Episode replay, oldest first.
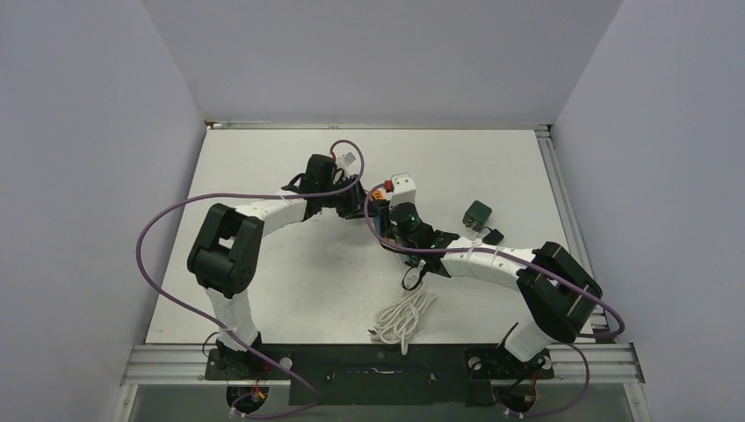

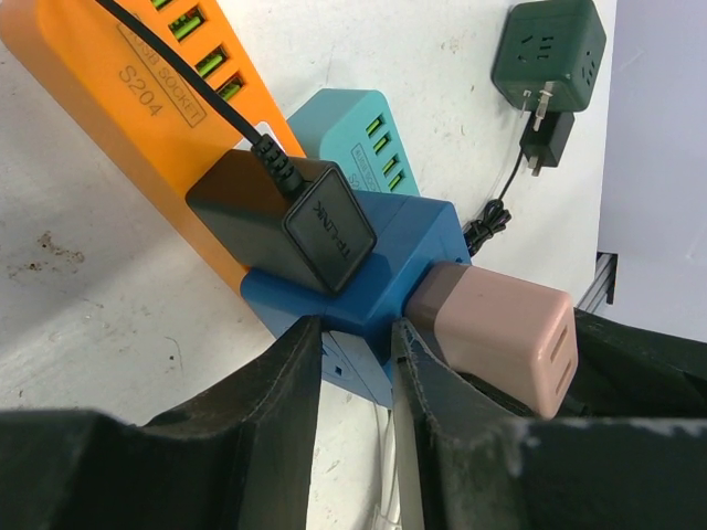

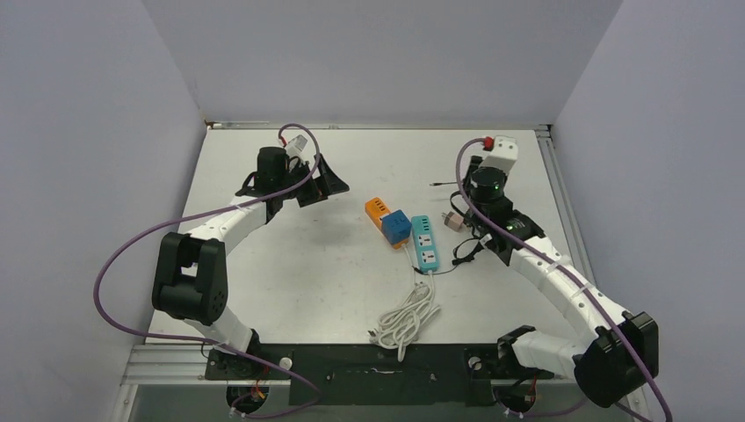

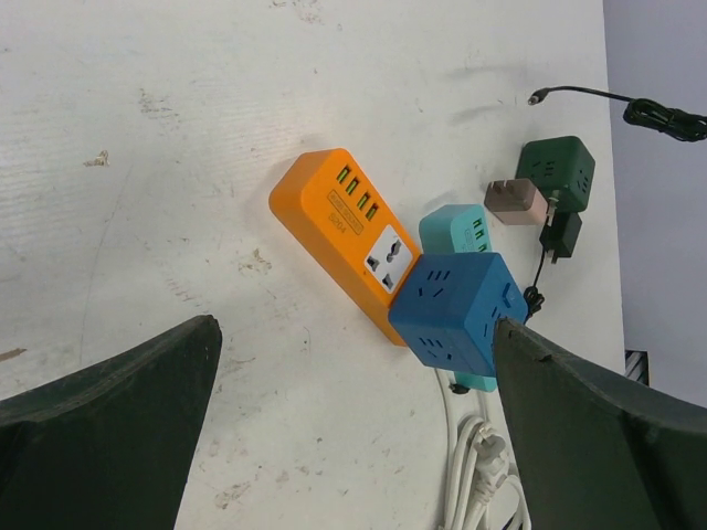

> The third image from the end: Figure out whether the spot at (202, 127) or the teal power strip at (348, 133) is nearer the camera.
The spot at (202, 127).
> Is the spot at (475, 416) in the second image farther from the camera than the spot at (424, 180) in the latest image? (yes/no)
No.
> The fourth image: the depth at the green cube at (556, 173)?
Roughly 0.44 meters.
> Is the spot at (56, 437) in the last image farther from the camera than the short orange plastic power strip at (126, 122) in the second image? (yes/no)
No.
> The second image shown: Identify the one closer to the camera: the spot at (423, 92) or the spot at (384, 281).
The spot at (384, 281).
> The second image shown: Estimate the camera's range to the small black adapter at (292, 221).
Roughly 0.13 meters.
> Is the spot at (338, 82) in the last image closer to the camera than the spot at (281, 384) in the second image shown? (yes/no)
No.
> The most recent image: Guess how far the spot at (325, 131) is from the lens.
Roughly 0.31 meters.
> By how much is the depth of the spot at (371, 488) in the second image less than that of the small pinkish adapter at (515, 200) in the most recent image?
0.08 meters.
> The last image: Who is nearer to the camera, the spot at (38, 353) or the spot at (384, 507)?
The spot at (38, 353).
